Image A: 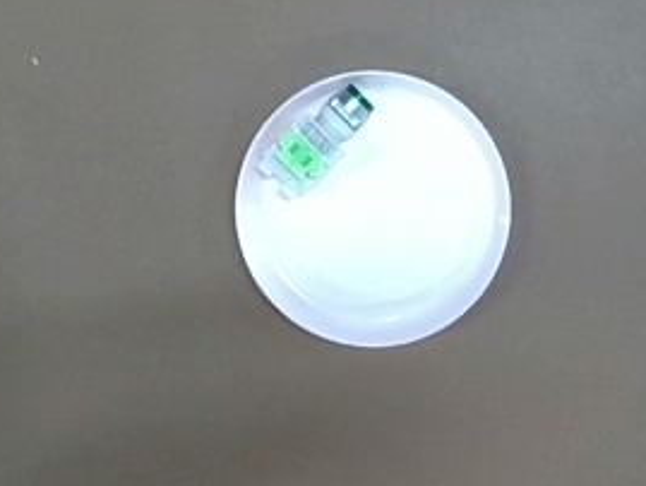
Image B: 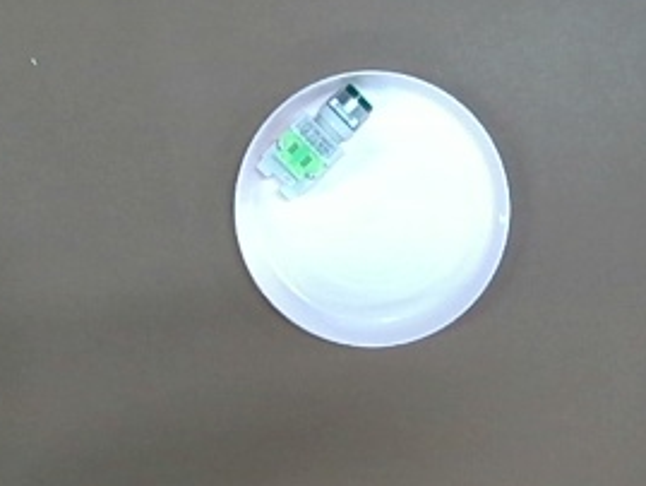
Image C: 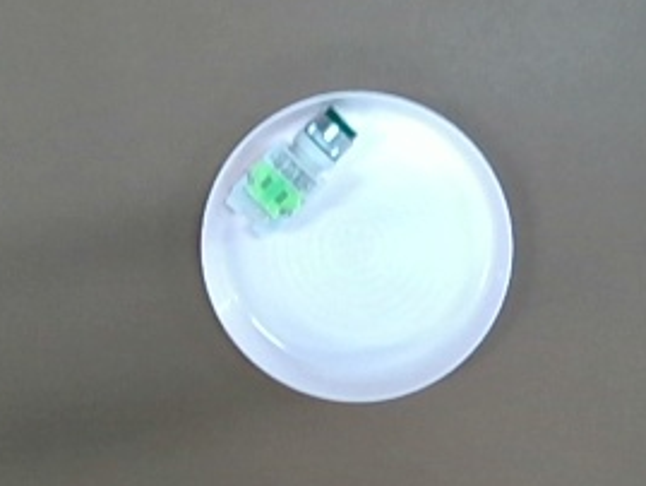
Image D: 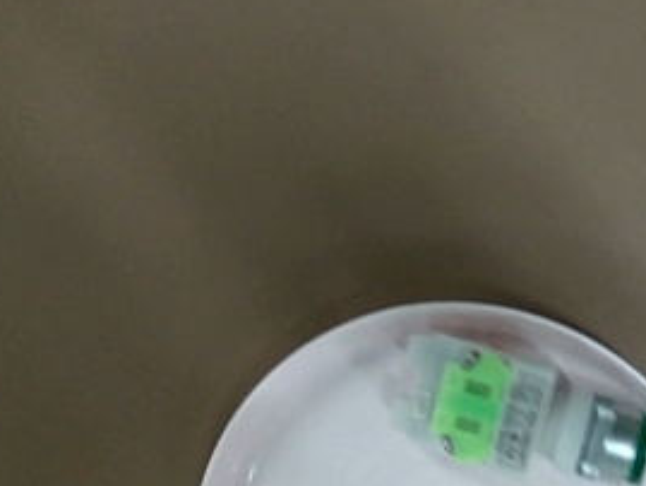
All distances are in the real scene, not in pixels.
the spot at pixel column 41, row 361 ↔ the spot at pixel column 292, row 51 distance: 5.9 inches
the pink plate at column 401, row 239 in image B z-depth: 25.2 inches
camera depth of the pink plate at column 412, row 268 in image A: 25.2 inches
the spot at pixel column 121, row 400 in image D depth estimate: 13.9 inches
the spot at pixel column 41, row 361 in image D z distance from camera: 14.2 inches
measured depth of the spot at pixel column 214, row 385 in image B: 26.1 inches
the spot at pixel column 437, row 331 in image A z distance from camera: 24.8 inches
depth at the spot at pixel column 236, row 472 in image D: 12.9 inches
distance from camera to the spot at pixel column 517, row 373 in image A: 25.3 inches
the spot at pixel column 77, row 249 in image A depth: 26.0 inches
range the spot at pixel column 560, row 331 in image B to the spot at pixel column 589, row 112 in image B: 6.0 inches
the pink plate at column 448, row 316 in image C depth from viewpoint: 22.3 inches
